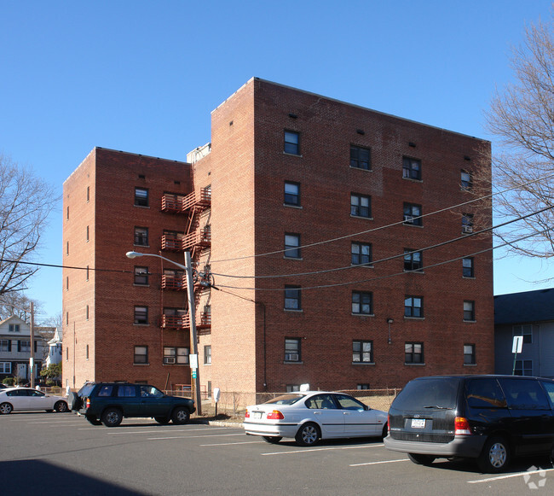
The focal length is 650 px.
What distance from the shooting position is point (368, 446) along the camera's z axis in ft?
56.0

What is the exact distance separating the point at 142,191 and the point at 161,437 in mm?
28640

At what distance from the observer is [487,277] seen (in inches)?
1693

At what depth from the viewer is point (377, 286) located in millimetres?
37969

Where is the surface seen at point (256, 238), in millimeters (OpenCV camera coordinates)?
(-1089, -489, 34000)

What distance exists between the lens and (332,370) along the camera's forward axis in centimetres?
3547

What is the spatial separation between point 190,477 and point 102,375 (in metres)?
31.9

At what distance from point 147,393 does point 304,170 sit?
16.1 metres

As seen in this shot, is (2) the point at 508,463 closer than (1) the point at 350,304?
Yes

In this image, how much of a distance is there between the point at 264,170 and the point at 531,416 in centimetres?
2405

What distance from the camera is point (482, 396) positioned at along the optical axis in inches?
479

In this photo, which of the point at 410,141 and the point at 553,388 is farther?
the point at 410,141

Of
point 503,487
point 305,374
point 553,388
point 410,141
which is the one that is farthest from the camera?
point 410,141

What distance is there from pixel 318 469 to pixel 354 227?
84.7 feet

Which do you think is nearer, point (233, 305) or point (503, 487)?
point (503, 487)

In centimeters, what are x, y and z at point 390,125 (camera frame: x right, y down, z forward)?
(697, -746, 3994)

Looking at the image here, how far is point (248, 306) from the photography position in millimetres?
34094

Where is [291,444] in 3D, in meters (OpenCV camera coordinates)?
(0.38, 5.26, 17.50)

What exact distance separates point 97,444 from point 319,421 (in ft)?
19.8

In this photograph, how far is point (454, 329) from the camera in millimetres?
40906

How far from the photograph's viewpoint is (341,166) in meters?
37.6

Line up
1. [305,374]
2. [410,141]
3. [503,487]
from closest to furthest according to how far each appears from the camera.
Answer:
[503,487] < [305,374] < [410,141]

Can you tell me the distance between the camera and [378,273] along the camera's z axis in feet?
125
